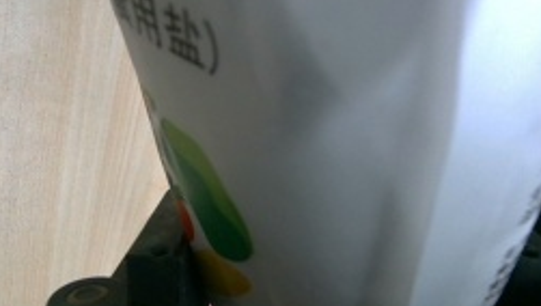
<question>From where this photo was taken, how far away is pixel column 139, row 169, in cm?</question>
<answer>23.7cm</answer>
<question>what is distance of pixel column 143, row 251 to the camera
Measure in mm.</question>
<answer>74mm</answer>
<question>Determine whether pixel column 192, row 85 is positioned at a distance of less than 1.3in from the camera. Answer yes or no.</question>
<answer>No</answer>
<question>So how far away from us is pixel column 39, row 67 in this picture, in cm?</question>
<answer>17.9cm</answer>
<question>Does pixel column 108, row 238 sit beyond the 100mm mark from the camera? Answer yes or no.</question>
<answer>Yes</answer>
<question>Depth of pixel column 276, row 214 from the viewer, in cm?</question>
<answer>5.9cm</answer>
